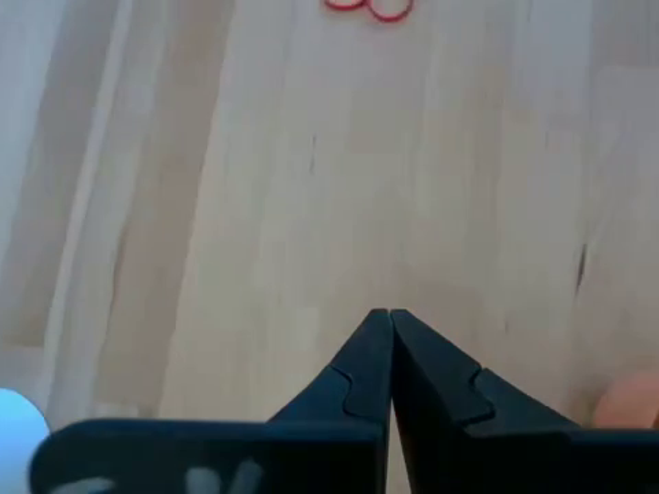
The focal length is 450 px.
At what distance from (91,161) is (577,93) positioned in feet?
1.066

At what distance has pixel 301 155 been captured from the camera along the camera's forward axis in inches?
11.41

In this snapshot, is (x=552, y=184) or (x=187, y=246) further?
(x=187, y=246)

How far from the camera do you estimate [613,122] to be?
257mm

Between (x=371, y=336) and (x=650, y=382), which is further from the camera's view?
(x=650, y=382)

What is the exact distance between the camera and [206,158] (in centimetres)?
30.2

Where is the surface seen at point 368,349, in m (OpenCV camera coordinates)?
(0.007, 0.019, 0.081)

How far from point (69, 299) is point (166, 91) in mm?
160

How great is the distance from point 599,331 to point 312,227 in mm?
174

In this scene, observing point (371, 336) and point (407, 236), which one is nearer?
point (371, 336)

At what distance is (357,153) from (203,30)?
14.8 centimetres

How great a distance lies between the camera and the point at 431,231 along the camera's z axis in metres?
0.266

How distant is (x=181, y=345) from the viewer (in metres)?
0.284

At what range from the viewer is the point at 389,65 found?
11.36 inches

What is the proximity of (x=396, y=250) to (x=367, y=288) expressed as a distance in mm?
29

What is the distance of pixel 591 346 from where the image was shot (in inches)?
9.46

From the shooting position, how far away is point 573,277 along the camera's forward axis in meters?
0.247

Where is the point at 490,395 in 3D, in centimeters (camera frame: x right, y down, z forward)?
(2.3, 2.2, 6.4)

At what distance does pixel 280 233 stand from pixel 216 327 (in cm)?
7.2

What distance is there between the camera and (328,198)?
0.282 meters

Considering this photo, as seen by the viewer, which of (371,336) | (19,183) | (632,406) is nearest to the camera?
(371,336)

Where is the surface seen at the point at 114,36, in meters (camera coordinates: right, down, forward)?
(-0.161, -0.158, 0.333)

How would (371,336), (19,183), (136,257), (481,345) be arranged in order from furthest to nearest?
1. (19,183)
2. (136,257)
3. (481,345)
4. (371,336)
